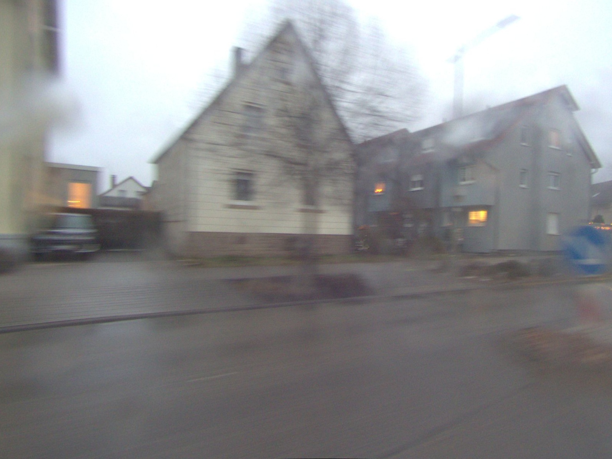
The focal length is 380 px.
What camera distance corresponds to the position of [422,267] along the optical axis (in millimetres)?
14160

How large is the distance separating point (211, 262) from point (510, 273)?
10.1 m

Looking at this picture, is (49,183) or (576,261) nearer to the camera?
(576,261)

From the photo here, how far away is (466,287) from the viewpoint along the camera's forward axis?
1061 cm

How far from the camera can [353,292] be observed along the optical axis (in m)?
9.19

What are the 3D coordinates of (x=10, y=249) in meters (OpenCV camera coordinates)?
(-8.85, 0.57, 11.87)

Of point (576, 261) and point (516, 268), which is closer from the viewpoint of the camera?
point (576, 261)

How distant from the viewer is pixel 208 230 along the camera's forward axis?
15.1 meters

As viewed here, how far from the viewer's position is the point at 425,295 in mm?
9125

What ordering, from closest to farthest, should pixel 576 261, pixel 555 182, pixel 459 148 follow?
pixel 576 261, pixel 459 148, pixel 555 182

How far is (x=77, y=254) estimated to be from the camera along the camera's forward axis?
42.9ft

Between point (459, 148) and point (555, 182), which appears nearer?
point (459, 148)

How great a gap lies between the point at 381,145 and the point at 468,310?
431 centimetres

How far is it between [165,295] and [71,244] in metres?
6.73

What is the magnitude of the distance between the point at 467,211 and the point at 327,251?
40.3 feet

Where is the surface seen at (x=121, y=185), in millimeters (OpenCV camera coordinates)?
(-24401, -5580, 51434)

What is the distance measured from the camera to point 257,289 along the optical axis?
9120 mm

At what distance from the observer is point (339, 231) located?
18310mm

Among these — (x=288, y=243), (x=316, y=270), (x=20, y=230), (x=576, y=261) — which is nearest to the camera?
(x=576, y=261)

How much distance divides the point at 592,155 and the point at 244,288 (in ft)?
102

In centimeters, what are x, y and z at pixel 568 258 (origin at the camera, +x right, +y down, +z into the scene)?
(323, 34, 444)

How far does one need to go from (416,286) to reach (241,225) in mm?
8129

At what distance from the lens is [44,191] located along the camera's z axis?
71.1ft
